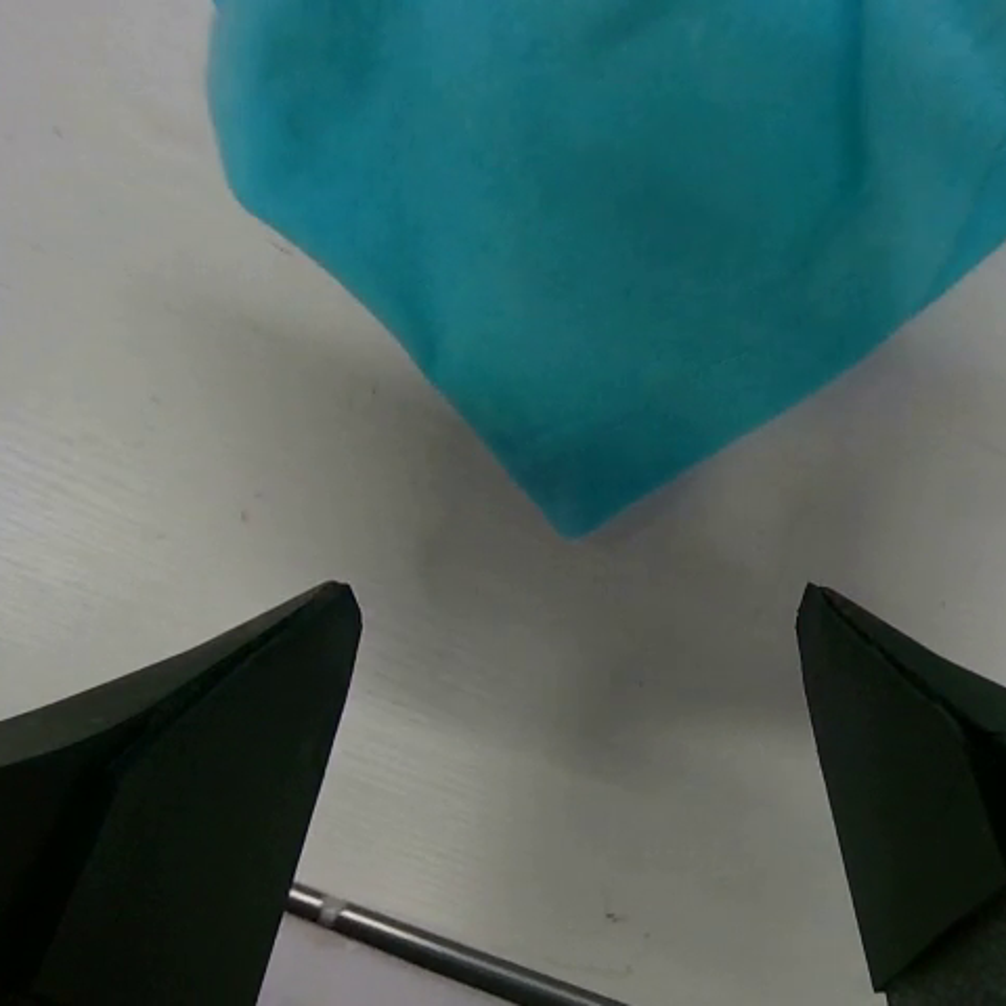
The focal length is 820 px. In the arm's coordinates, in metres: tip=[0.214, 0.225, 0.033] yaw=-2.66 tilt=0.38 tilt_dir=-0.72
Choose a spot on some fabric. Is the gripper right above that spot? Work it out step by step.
Fabric: at (631, 221)
Where the gripper would land: (595, 543)
Error right in the image ≈ 0.007 m
Error up in the image ≈ 0.064 m
Image right, in the arm's axes = (cos(yaw), sin(yaw)) = (cos(-2.66), sin(-2.66)) = (-0.886, -0.463)
Image up, in the arm's axes = (-sin(yaw), cos(yaw)) = (0.463, -0.886)
Move = error right × image right + error up × image up = 0.007 × (-0.886, -0.463) + 0.064 × (0.463, -0.886) = (0.023, -0.060) m
Target = tip + move = (0.214, 0.225) + (0.023, -0.060) = (0.237, 0.165) m
Distance to move = √(0.023² + (-0.060)²) = 0.064 m
Lined up (within 0.02 m)? 0.064 ≥ 0.02, so no
